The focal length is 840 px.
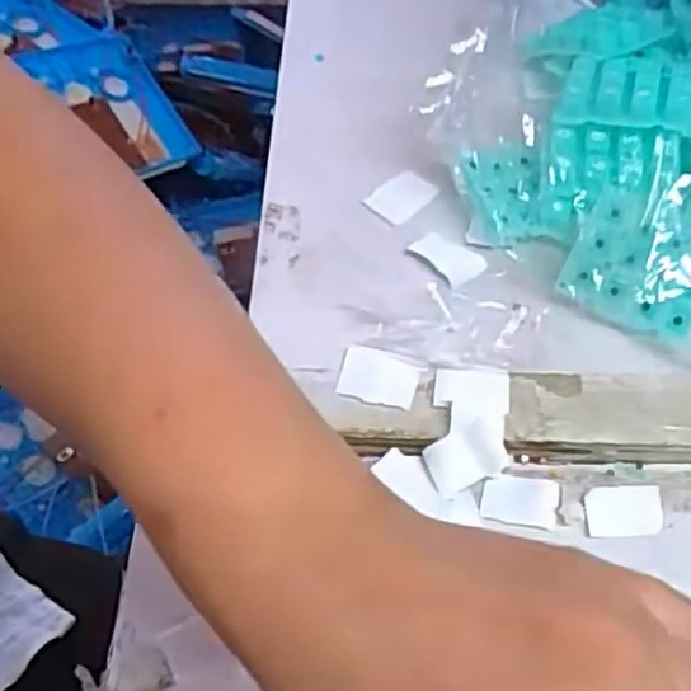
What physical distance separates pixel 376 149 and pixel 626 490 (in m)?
0.19

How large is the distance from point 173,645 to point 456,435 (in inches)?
4.98

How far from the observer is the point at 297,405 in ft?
0.75

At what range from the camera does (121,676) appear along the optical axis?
294 mm

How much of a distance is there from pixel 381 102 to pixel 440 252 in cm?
9.7

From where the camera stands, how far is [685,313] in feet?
1.08

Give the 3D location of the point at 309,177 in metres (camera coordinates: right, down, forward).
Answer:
(-0.014, -0.073, 0.392)

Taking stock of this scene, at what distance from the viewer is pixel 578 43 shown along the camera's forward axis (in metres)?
0.40

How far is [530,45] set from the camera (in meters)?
0.41

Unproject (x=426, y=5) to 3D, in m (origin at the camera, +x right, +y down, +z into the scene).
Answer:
(0.045, -0.175, 0.467)

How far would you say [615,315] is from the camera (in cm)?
33.5

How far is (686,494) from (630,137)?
15.0 centimetres

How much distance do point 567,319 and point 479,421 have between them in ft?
0.20

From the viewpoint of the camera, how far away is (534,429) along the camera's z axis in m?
0.31

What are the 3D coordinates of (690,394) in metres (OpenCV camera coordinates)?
(0.137, 0.019, 0.321)

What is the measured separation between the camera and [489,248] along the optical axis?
362 mm

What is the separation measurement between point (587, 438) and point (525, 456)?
0.03 metres

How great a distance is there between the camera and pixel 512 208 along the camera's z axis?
1.186 ft
